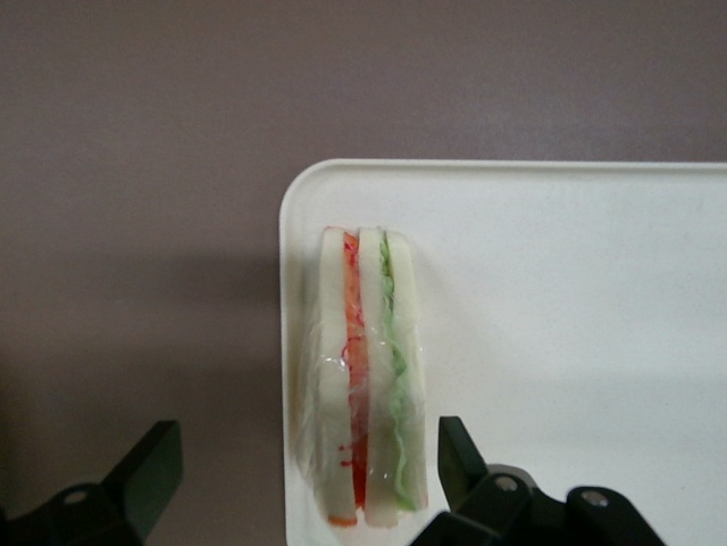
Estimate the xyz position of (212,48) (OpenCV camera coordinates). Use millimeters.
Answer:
(-88, -131, 250)

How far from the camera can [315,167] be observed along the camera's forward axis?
0.249m

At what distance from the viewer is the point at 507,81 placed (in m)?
0.241

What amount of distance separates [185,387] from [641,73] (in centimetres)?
32.4

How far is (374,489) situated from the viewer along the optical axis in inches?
7.42

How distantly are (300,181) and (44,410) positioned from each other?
0.765 ft

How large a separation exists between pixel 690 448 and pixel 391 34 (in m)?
0.298

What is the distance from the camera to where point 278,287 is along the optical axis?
0.883ft

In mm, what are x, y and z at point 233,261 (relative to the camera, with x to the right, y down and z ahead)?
(-81, -11, 269)

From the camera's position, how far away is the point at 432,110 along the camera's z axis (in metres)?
0.246

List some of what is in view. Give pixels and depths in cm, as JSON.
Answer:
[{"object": "sandwich", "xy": [366, 381], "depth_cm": 19.4}]

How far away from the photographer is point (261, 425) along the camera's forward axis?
284 millimetres

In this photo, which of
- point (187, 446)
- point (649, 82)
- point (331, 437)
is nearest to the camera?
point (331, 437)

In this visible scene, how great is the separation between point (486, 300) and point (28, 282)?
0.288 m

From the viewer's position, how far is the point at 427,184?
0.822ft

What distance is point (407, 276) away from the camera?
0.243m

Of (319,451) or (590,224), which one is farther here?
(590,224)

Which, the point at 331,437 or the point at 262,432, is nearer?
the point at 331,437
